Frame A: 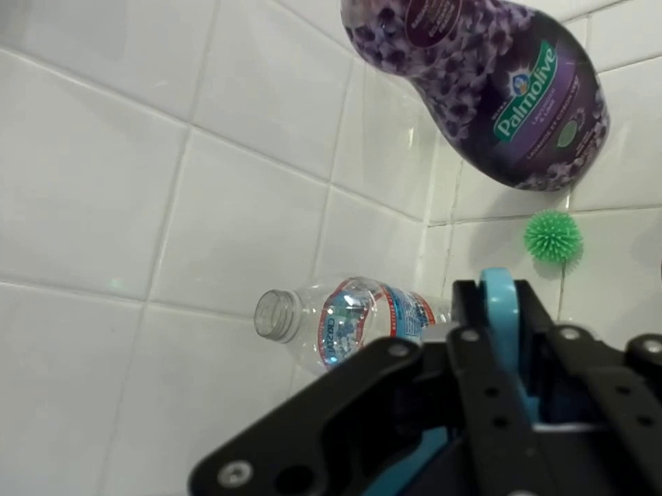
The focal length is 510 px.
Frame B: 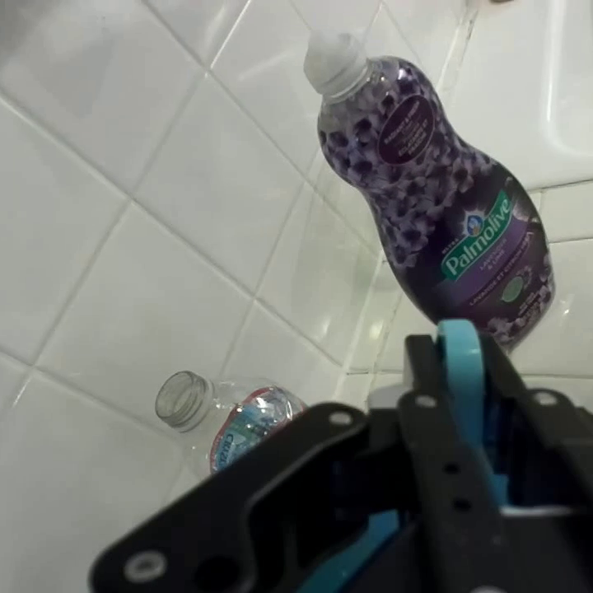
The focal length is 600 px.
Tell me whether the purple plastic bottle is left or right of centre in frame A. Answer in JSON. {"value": "right"}
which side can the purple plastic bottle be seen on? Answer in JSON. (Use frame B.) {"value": "right"}
